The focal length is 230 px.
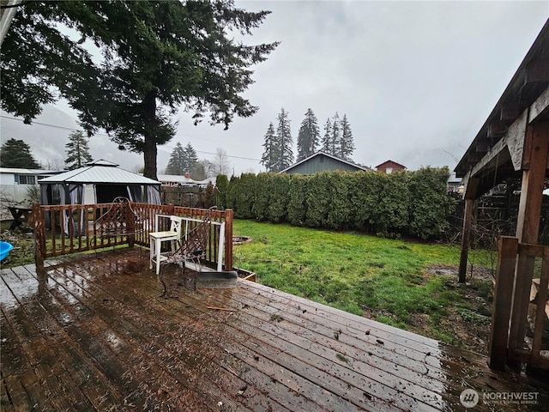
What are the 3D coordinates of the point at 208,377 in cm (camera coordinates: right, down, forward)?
(-45, 118, 160)

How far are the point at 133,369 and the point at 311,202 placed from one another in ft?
27.4

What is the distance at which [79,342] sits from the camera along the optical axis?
1.95 meters

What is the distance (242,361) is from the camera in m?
1.75

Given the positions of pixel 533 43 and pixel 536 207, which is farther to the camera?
pixel 536 207

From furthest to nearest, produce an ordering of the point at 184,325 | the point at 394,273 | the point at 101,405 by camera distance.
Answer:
the point at 394,273 > the point at 184,325 > the point at 101,405

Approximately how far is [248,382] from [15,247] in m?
7.35

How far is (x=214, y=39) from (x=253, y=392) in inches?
437

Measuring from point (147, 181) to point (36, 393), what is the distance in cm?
900

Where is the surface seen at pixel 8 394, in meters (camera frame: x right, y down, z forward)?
(-1.65, 1.17, 1.44)

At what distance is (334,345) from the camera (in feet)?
6.50

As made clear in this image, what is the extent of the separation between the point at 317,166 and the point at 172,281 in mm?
14420

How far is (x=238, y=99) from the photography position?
424 inches

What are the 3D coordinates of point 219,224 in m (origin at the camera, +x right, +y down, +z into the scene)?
(-0.82, 0.27, 3.43)

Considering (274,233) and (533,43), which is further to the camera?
(274,233)

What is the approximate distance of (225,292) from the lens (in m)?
2.99

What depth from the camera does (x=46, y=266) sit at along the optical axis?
3.69 m

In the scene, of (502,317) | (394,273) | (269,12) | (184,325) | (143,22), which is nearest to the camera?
(502,317)

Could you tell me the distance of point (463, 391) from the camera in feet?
5.01

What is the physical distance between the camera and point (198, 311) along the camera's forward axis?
8.21 feet

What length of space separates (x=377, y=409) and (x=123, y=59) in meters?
11.8

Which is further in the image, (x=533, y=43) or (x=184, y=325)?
(x=184, y=325)

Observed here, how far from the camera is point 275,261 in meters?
5.09
